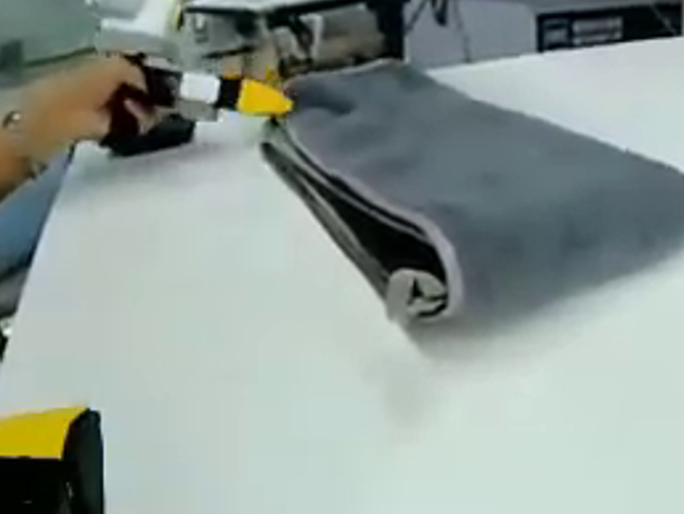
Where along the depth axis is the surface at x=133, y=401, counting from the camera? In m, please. 0.234 m
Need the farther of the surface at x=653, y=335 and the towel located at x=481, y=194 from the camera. the towel located at x=481, y=194
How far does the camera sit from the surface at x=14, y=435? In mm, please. 93 mm
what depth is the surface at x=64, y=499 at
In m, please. 0.081 m
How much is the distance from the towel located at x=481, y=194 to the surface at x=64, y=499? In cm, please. 24.5 cm
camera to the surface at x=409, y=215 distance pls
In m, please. 0.257 m
